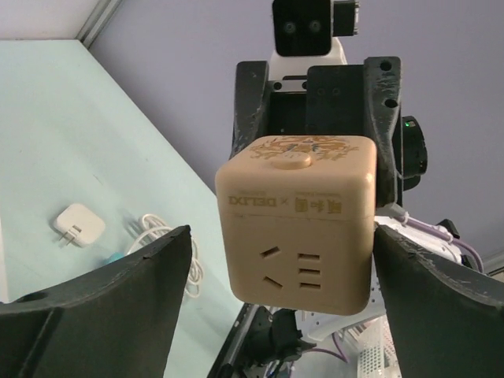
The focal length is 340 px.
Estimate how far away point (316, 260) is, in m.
0.120
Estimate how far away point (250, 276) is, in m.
0.128
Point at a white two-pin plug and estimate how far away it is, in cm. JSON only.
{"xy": [79, 224], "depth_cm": 54.2}
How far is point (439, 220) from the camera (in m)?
0.829
